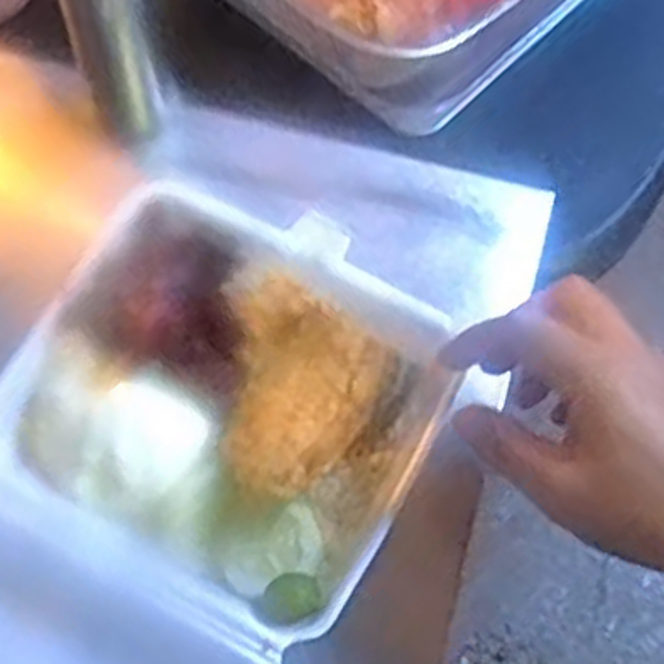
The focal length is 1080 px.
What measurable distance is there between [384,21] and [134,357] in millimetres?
264

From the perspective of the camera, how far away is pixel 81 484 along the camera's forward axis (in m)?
0.45

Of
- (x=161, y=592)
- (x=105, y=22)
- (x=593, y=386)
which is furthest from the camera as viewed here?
(x=105, y=22)

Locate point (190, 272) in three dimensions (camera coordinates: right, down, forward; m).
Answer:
(-0.065, -0.026, 0.494)

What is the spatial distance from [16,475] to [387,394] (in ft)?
0.55

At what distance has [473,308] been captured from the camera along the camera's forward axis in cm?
53.6

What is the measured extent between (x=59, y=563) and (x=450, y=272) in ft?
0.77

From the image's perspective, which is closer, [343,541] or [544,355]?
[544,355]

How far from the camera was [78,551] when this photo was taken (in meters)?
0.45

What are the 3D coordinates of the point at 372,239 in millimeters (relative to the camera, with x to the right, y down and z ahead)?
(20, -46, 549)

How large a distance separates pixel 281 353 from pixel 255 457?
53 millimetres

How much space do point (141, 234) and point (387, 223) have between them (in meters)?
0.13

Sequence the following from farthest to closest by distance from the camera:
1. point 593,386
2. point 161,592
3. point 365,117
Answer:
point 365,117, point 161,592, point 593,386

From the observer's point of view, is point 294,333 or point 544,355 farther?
point 294,333

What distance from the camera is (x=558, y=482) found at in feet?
1.32

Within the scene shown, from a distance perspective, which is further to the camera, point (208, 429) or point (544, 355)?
point (208, 429)

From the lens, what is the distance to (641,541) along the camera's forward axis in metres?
0.39

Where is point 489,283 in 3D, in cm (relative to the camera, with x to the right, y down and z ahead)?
(7.8, -2.4, 54.7)

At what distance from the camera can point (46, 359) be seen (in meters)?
0.47

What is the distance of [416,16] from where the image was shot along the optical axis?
0.63m

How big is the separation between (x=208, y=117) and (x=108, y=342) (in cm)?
16.3

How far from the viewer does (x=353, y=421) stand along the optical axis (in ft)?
1.57

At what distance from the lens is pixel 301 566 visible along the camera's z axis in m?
0.46
